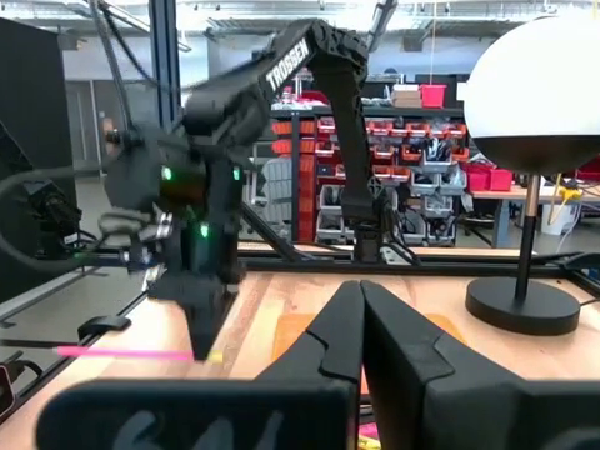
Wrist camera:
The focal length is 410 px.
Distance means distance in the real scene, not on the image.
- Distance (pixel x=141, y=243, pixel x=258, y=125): 0.163 m
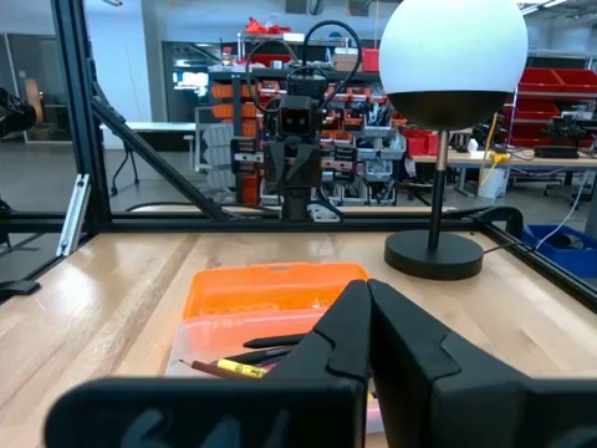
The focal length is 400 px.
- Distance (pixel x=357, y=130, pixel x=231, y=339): 2.016 m
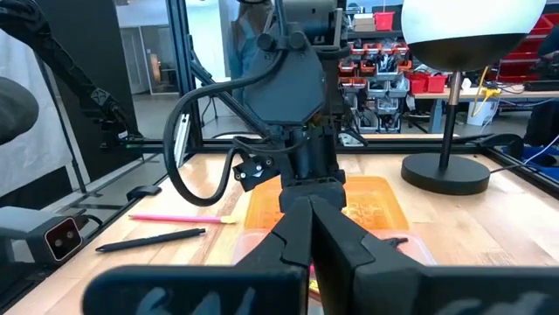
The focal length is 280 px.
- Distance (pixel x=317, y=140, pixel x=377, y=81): 2.056 m
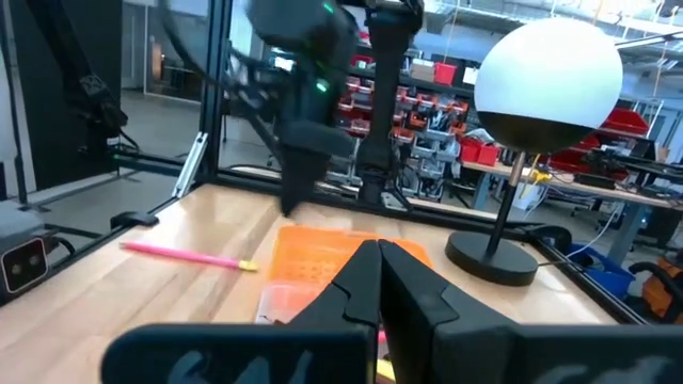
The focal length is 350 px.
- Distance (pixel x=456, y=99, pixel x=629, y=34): 3.678 m
